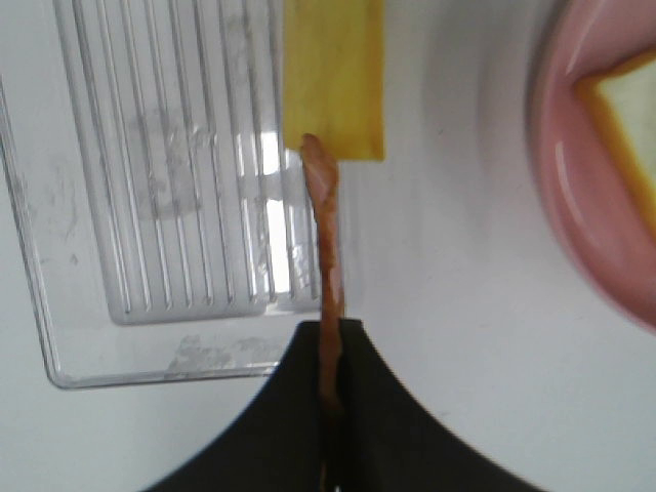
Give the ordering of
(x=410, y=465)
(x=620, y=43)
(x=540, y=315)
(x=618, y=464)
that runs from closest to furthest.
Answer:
(x=410, y=465), (x=620, y=43), (x=540, y=315), (x=618, y=464)

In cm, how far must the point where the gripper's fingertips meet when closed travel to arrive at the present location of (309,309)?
14.7

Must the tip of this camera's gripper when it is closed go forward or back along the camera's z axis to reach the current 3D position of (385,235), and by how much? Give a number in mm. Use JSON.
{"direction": "forward", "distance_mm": 137}

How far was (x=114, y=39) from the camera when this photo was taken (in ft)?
0.769

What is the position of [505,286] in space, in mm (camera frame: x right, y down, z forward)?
(93, 33, 263)

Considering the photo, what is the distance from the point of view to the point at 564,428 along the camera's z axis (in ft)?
0.928

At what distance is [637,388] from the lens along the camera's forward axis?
277 mm

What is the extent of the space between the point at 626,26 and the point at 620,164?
0.060 meters

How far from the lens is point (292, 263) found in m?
0.261

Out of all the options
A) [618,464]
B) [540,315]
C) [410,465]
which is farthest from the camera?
[618,464]

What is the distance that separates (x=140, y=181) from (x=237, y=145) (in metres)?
0.052

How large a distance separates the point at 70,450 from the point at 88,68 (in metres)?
0.209

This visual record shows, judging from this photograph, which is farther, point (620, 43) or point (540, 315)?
point (540, 315)

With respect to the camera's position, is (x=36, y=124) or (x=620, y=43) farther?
(x=36, y=124)

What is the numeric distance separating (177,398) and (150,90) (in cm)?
16.4

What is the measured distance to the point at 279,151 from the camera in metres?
0.246

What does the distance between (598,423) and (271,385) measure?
0.265 metres

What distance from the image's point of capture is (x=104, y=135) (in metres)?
0.246

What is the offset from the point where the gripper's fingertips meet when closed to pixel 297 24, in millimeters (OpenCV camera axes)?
(-11, -109, 77)

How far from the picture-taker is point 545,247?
0.258 m

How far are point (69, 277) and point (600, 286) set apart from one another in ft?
0.858

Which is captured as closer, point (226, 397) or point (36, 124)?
point (36, 124)

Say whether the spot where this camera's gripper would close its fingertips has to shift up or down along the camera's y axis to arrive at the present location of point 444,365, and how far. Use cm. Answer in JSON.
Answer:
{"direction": "down", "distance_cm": 4.5}

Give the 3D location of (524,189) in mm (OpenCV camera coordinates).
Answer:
(98, -17, 250)

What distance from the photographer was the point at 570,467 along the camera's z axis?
0.946 ft

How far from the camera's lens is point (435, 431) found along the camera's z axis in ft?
0.242

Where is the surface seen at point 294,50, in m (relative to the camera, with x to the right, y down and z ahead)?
(-0.013, -0.070, 0.205)
